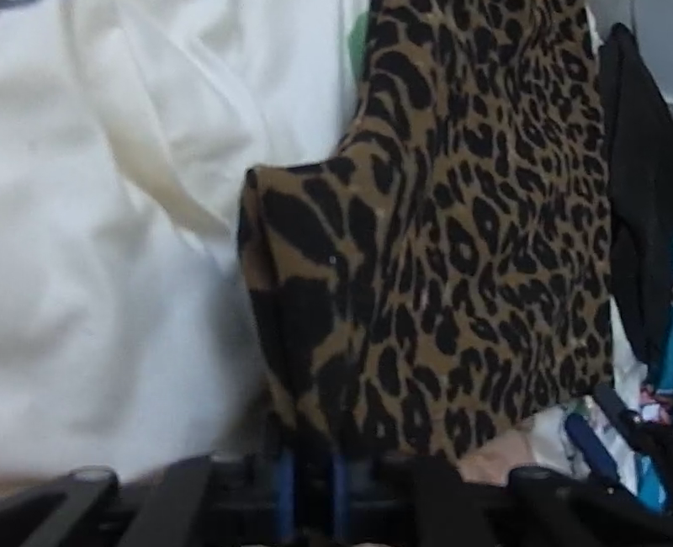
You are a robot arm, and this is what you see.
Is it the spot at [243, 473] or the spot at [91, 14] that's closer to the camera?
A. the spot at [91, 14]
B. the spot at [243, 473]
=> B
Is it the spot at [0, 140] or the spot at [410, 331] that's closer to the camera?
A. the spot at [0, 140]
B. the spot at [410, 331]
=> A
Is it the spot at [167, 62] or the spot at [315, 113] that's closer to the camera?
A. the spot at [315, 113]
B. the spot at [167, 62]
=> B
Quick sanity check: the spot at [234, 113] more than 400 mm out from the camera?
A. Yes
B. No
=> B
Could you tell me how far apart the spot at [234, 113] and the spot at [91, 14] really are?
A. 50 mm
B. 90 mm
=> A
